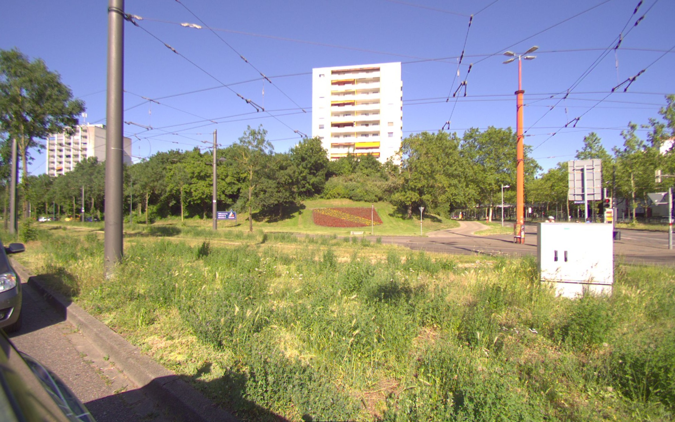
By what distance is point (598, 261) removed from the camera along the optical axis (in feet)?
20.7

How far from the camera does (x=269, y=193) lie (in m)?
44.6

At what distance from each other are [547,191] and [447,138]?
24487mm

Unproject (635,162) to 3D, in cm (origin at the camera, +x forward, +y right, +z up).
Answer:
(4385, 3784, 578)

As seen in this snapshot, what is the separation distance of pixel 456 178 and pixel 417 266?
65.9 meters

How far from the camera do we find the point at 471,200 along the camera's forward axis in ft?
231

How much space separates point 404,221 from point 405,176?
20.5 ft

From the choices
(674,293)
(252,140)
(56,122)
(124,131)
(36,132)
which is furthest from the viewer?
(252,140)

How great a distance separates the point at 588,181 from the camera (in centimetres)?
2904

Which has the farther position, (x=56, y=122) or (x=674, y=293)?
(x=56, y=122)

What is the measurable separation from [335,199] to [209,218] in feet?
68.3

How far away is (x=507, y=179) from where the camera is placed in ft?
220

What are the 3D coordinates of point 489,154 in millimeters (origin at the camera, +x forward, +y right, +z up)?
(71394, 31968, 10953)

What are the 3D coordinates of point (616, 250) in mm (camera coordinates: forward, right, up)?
(6229, 5044, -695)

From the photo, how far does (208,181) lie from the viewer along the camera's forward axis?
53.1 meters

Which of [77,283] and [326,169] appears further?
[326,169]

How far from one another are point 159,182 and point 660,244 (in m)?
42.4

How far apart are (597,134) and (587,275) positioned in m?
60.9

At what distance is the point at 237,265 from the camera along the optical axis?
26.3 ft

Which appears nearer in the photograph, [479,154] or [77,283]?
[77,283]

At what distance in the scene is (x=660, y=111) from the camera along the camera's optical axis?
120 ft

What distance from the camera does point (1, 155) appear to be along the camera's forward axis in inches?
946

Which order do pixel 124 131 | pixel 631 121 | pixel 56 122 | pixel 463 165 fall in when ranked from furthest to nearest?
pixel 463 165, pixel 631 121, pixel 56 122, pixel 124 131
